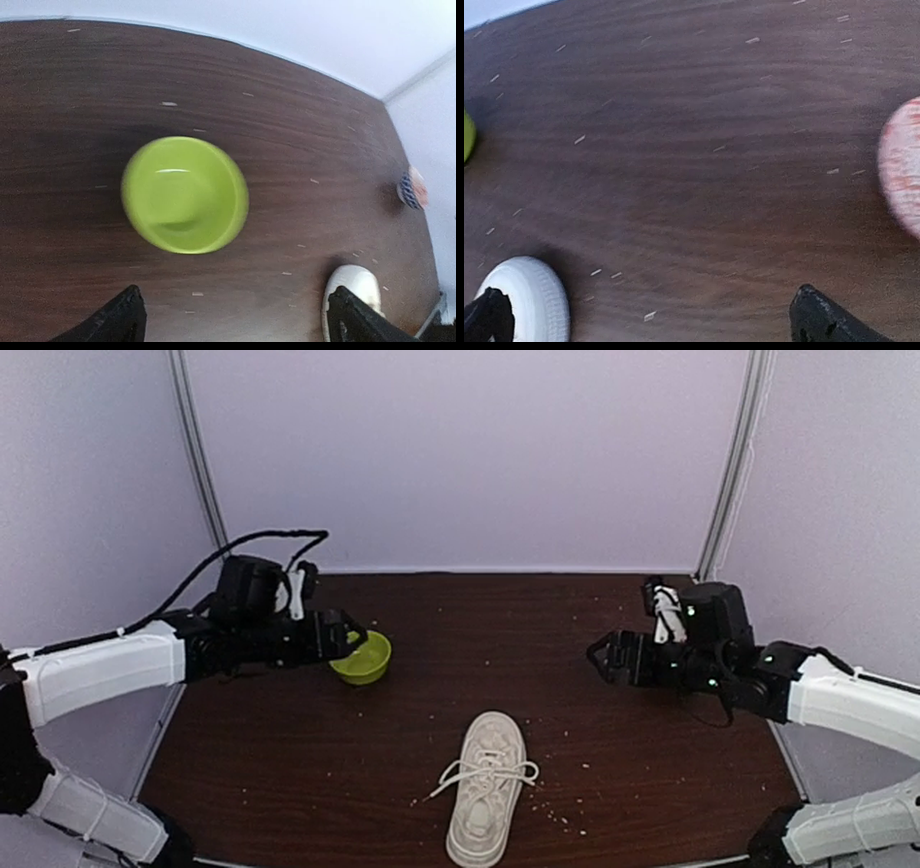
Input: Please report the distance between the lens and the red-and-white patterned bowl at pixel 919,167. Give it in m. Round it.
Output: 0.20
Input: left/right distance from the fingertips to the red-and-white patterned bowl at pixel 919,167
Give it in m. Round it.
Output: right 0.22
